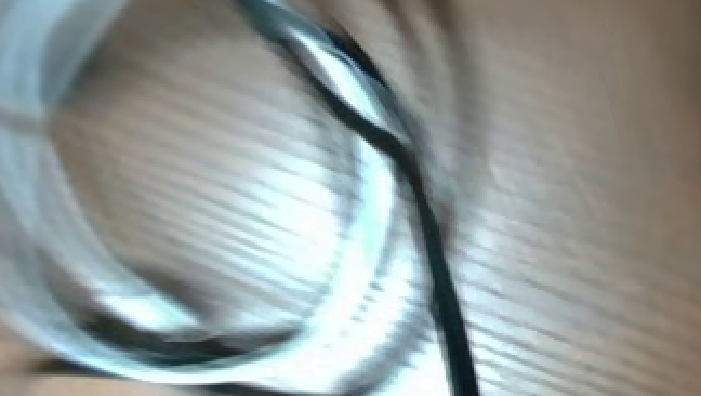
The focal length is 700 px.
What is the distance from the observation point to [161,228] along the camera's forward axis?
0.21m

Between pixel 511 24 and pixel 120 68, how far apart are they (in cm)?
10.3

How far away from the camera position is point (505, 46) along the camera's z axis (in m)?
0.16

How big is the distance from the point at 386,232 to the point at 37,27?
0.11 metres

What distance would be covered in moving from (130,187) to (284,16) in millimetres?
68

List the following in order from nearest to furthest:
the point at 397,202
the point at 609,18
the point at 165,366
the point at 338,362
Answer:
1. the point at 609,18
2. the point at 397,202
3. the point at 338,362
4. the point at 165,366

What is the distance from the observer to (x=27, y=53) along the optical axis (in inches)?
8.07

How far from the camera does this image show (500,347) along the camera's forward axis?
17.9cm

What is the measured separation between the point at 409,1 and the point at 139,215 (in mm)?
98

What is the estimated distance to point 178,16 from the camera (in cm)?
18.6

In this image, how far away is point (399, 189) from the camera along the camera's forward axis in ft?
0.58

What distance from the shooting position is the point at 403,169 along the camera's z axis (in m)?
0.17

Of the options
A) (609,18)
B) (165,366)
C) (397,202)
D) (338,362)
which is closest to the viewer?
(609,18)

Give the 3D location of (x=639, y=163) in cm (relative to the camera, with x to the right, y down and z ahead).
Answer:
(6.6, -0.8, 15.4)

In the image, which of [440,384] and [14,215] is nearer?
[440,384]

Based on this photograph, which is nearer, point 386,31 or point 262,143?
point 386,31

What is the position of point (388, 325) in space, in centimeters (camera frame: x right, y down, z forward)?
(1.1, 3.5, 19.0)

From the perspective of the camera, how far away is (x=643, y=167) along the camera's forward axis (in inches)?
6.05

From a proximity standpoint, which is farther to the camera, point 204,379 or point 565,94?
point 204,379

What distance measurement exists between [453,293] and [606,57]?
0.07 m

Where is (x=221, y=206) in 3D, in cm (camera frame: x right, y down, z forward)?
(-3.4, 0.3, 19.8)

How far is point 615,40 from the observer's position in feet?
0.49
